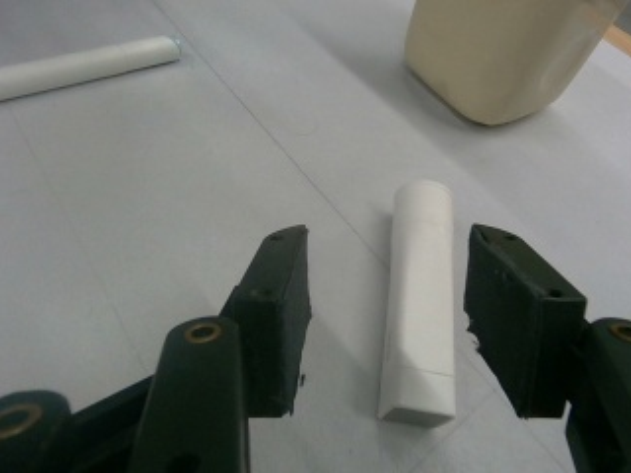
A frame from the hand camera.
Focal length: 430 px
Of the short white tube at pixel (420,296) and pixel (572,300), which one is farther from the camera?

the short white tube at pixel (420,296)

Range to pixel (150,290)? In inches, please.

6.0 in

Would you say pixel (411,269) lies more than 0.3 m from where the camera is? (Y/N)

N

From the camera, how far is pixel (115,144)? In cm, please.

19.0 cm

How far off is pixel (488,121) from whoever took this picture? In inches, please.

8.7 in

